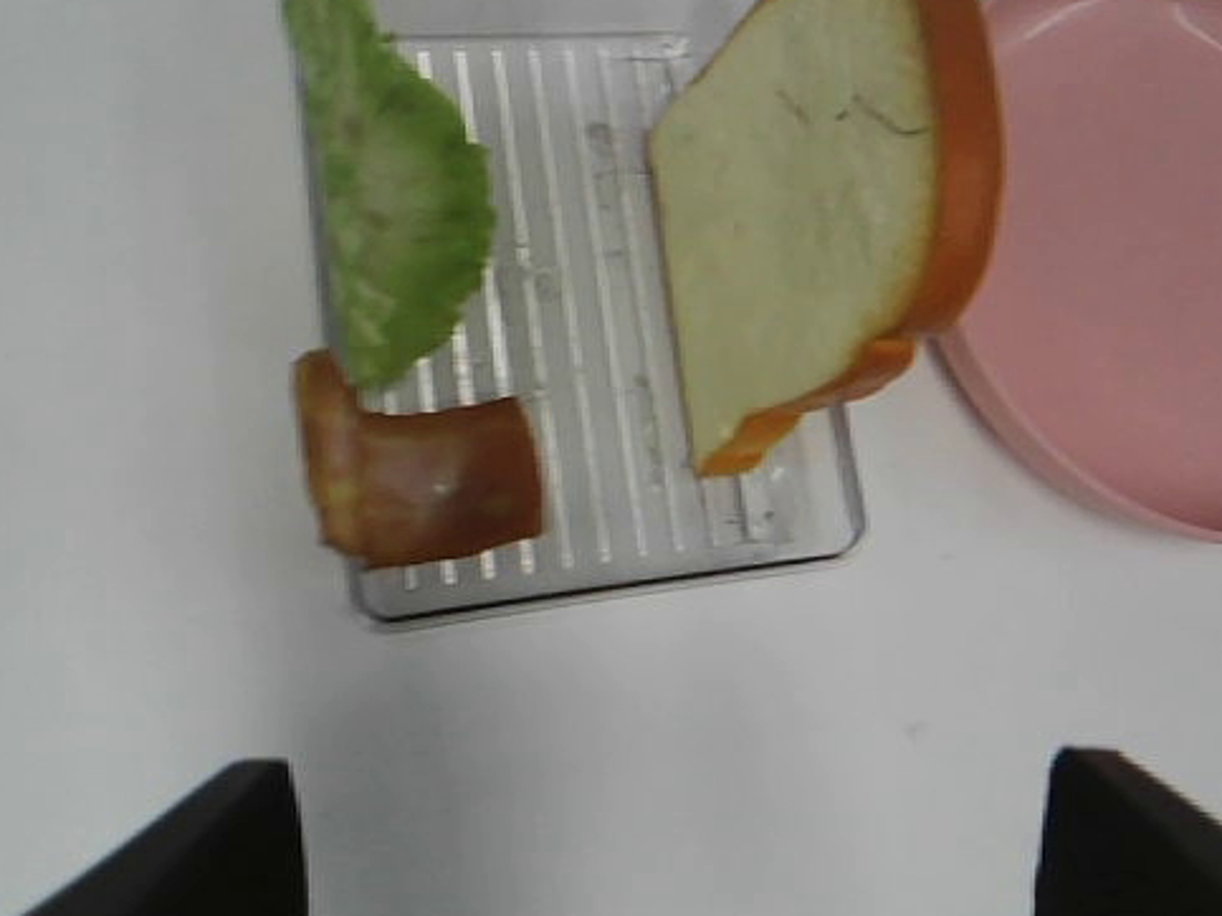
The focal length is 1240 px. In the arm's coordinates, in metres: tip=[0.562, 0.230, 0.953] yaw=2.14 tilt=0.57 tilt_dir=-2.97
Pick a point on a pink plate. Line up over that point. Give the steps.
Pink plate: at (1220, 330)
Where the gripper would land: (447, 757)
Gap right in the image ≈ 0.251 m
Gap up in the image ≈ 0.141 m
Image right, in the arm's axes = (cos(yaw), sin(yaw)) = (cos(2.14), sin(2.14)) = (-0.539, 0.842)
Image up, in the arm's axes = (-sin(yaw), cos(yaw)) = (-0.842, -0.539)
Move = gap right × image right + gap up × image up = 0.251 × (-0.539, 0.842) + 0.141 × (-0.842, -0.539) = (-0.254, 0.135) m
New position = tip + move = (0.562, 0.230) + (-0.254, 0.135) = (0.308, 0.365) m
Length of the move = √((-0.254)² + 0.135²) = 0.288 m
Lined up to begin with (within 0.02 m)? 0.288 ≥ 0.02, so no
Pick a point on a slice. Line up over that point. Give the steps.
Slice: at (828, 165)
Where the gripper would land: (447, 757)
Gap right in the image ≈ 0.075 m
Gap up in the image ≈ 0.139 m
Image right, in the arm's axes = (cos(yaw), sin(yaw)) = (cos(2.14), sin(2.14)) = (-0.539, 0.842)
Image up, in the arm's axes = (-sin(yaw), cos(yaw)) = (-0.842, -0.539)
Move = gap right × image right + gap up × image up = 0.075 × (-0.539, 0.842) + 0.139 × (-0.842, -0.539) = (-0.157, -0.012) m
New position = tip + move = (0.562, 0.230) + (-0.157, -0.012) = (0.405, 0.218) m
Length of the move = √((-0.157)² + (-0.012)²) = 0.157 m
Lined up to begin with (within 0.02 m)? 0.157 ≥ 0.02, so no
